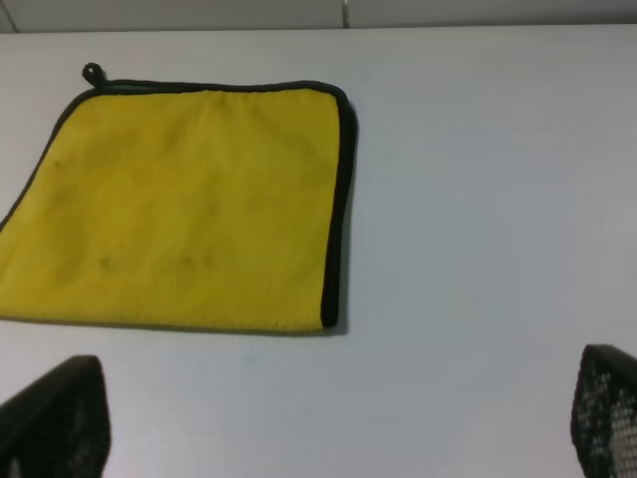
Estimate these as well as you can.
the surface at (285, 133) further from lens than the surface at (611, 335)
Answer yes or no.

yes

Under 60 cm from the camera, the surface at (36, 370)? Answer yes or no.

yes

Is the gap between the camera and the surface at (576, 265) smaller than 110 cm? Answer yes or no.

yes

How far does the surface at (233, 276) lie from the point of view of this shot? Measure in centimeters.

The depth of the surface at (233, 276) is 44.5 cm.

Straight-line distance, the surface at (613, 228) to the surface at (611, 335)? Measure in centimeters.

A string stretched from the surface at (613, 228) to the surface at (611, 335) would measure 9.5 cm.

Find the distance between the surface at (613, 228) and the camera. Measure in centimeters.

Along the camera's viewing axis, the surface at (613, 228) is 45.4 cm out.

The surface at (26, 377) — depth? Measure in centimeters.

The surface at (26, 377) lies at roughly 41.8 cm from the camera.

